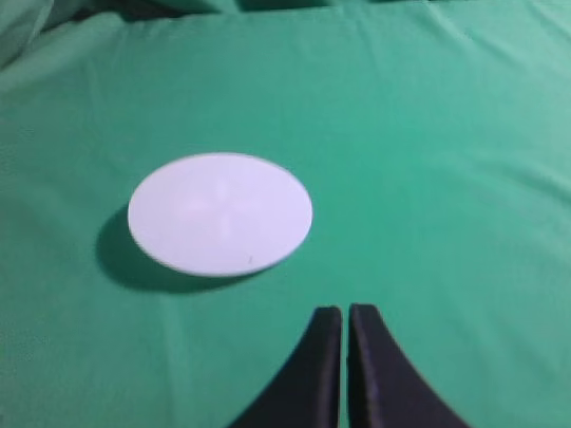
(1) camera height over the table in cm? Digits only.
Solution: 22.8
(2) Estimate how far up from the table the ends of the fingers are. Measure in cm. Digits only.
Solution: 12.7
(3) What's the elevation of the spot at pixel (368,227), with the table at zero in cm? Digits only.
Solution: 0.0
